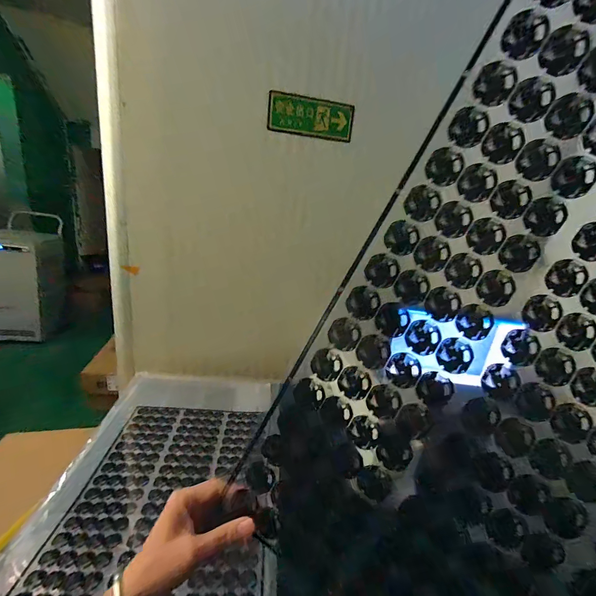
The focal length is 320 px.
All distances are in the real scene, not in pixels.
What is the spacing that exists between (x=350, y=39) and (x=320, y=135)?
0.913 feet

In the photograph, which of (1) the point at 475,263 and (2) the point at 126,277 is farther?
(2) the point at 126,277

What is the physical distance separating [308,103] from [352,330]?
1.00m

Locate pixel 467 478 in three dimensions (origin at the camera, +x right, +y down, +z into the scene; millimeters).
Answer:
(142, 151, 263)

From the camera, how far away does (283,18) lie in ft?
3.01

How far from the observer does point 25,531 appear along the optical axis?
0.65 m

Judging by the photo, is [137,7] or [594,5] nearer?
[594,5]

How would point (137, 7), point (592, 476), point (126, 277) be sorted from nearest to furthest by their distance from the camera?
point (592, 476) → point (137, 7) → point (126, 277)

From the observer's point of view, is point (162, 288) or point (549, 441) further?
point (162, 288)

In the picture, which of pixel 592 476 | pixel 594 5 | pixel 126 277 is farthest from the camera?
pixel 126 277

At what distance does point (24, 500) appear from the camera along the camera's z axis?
3.033 feet

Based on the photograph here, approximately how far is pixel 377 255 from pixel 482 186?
101 millimetres

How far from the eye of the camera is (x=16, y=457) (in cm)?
94.2

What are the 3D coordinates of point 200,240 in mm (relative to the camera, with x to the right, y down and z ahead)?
(-365, -216, 1186)

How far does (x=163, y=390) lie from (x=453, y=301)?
3.649ft

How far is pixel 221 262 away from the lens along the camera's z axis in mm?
1222

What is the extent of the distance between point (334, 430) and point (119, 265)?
42.56 inches

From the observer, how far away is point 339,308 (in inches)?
11.50

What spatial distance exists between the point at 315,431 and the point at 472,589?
7.04 inches

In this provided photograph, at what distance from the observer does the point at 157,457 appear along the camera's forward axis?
2.746ft

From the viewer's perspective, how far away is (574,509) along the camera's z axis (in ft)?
0.81

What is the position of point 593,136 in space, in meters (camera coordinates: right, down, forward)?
(0.222, -0.122, 0.233)

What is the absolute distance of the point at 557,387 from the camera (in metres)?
0.26
